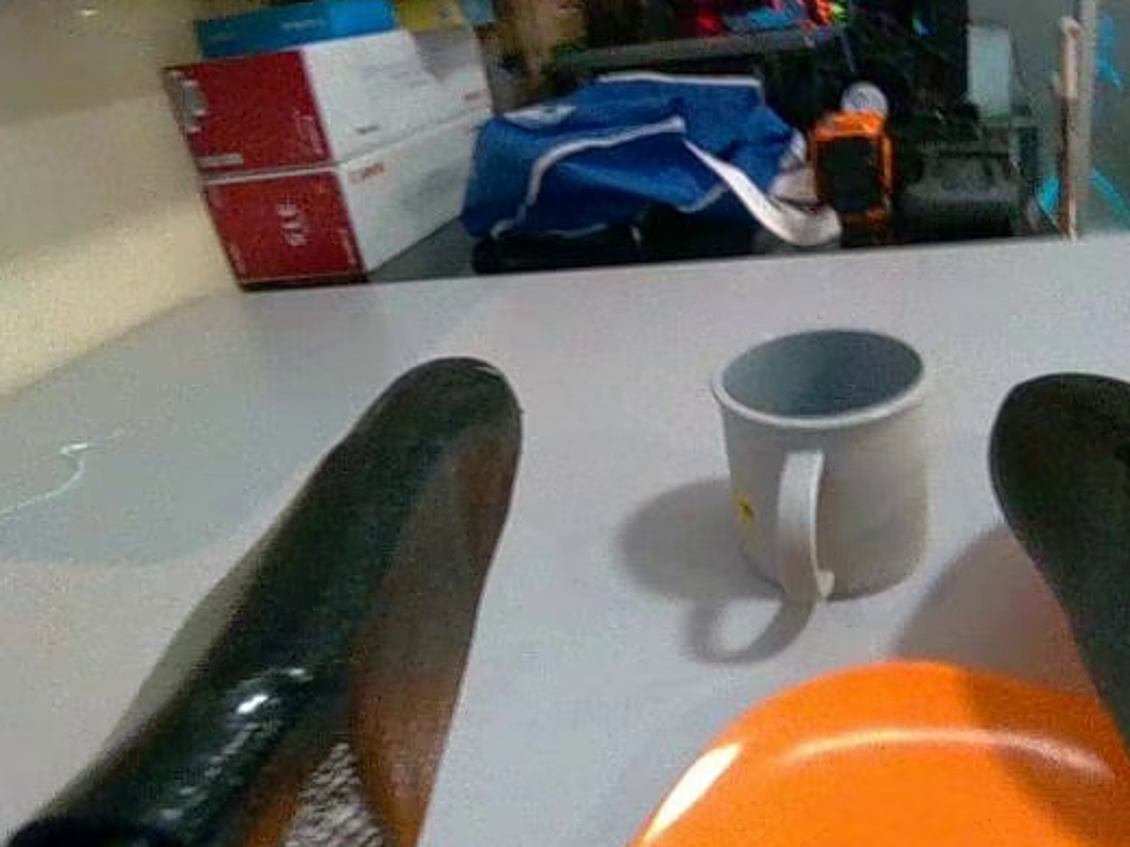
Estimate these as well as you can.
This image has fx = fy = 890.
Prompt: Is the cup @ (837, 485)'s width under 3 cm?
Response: No.

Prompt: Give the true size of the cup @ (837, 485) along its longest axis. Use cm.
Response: 10.5

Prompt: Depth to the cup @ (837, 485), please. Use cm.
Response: 30.0

